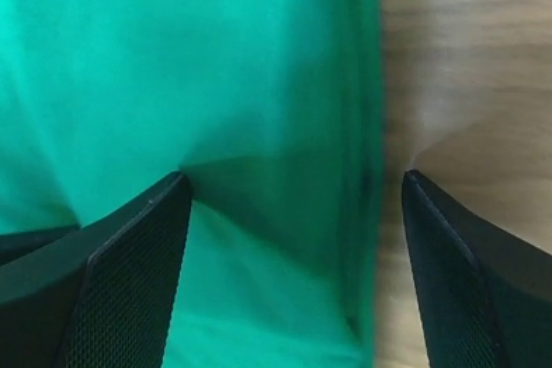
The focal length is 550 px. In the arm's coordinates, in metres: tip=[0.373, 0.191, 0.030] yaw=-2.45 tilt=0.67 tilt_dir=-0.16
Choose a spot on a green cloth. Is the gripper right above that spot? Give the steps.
Green cloth: pixel (107, 9)
Where the gripper would land: (293, 184)
Error right in the picture ~ -0.059 m
Error up in the picture ~ 0.043 m
Picture right, in the arm's axes = (cos(yaw), sin(yaw)) = (cos(-2.45), sin(-2.45)) = (-0.770, -0.638)
Picture up, in the arm's axes = (-sin(yaw), cos(yaw)) = (0.638, -0.770)
Move = error right * picture right + error up * picture up = -0.059 * (-0.770, -0.638) + 0.043 * (0.638, -0.770) = (0.073, 0.005) m
Target = tip + move = (0.373, 0.191) + (0.073, 0.005) = (0.446, 0.196) m
Length of the move = sqrt(0.073**2 + 0.005**2) = 0.073 m
Lined up (within 0.02 m)? 0.073 >= 0.02, so no
